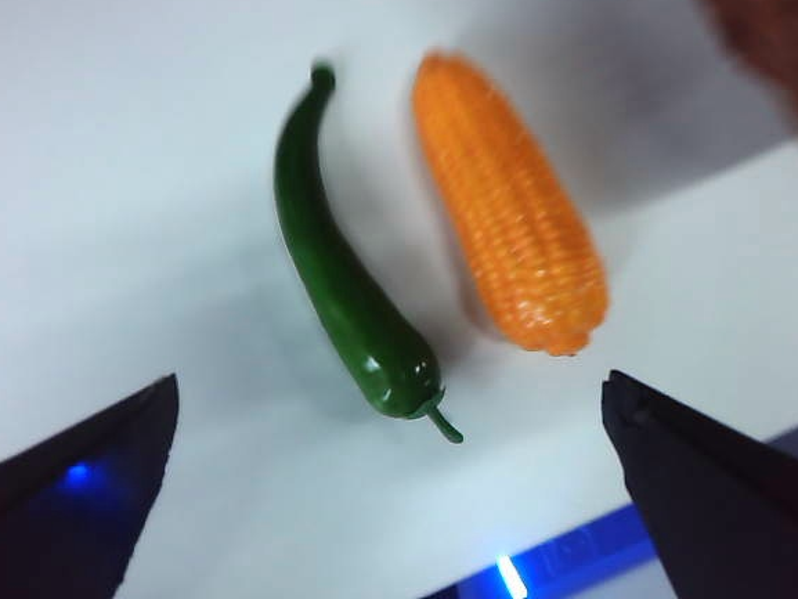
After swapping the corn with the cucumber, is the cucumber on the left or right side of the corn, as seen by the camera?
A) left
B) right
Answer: B
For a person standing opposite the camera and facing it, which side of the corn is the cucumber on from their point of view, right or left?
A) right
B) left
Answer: A
